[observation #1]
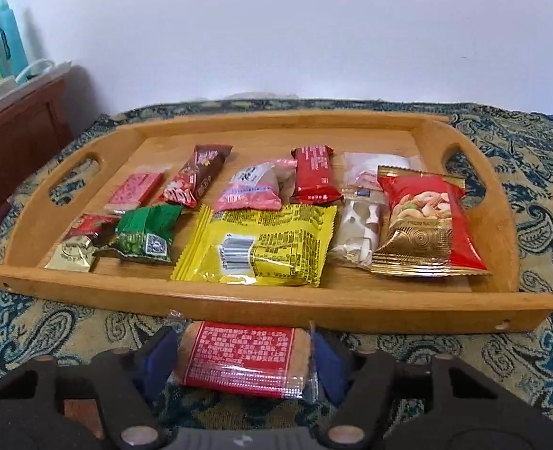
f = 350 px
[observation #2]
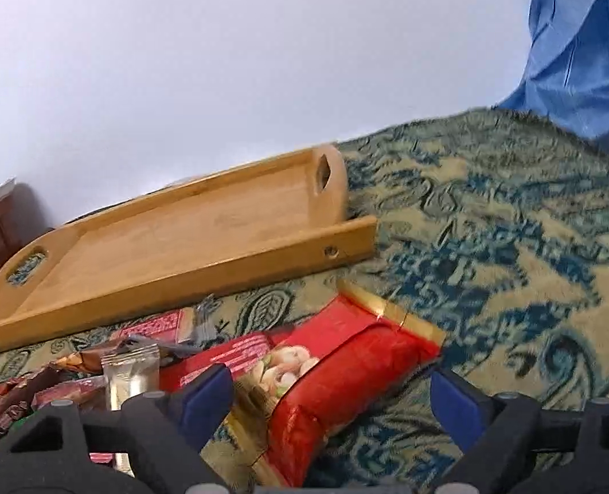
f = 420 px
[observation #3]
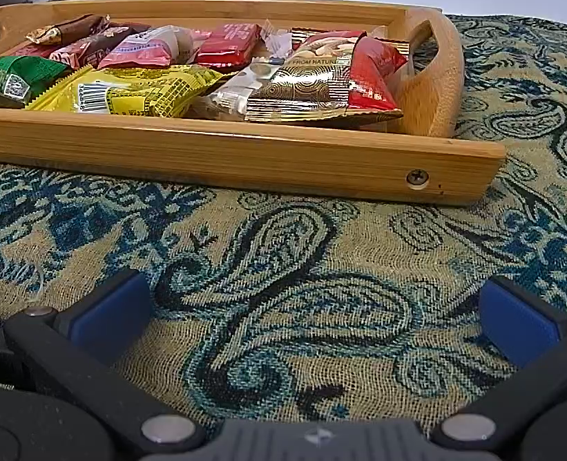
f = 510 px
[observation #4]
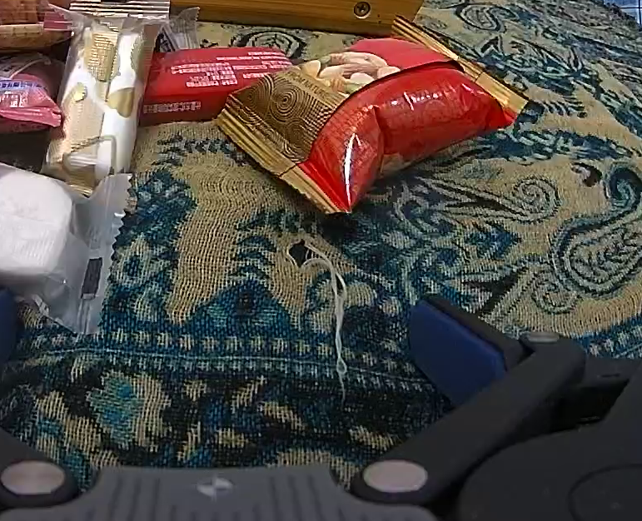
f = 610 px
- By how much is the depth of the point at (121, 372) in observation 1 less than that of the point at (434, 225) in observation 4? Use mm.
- 115 millimeters
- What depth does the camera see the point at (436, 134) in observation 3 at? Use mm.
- approx. 189 millimeters
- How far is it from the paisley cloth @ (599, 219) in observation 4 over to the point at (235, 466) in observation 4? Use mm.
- approx. 151 millimeters
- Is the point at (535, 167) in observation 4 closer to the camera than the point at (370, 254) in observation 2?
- yes
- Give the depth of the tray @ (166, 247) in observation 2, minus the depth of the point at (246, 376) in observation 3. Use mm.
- 236 millimeters
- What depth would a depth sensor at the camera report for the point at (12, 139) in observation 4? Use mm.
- approx. 170 millimeters
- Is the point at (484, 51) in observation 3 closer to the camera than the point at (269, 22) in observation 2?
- yes
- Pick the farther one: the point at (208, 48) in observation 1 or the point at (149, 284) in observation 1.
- the point at (208, 48) in observation 1
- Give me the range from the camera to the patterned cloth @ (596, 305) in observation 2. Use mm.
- approx. 180 millimeters
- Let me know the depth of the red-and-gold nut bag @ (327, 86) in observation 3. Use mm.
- approx. 204 millimeters
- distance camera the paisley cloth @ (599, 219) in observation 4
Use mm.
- approx. 206 millimeters
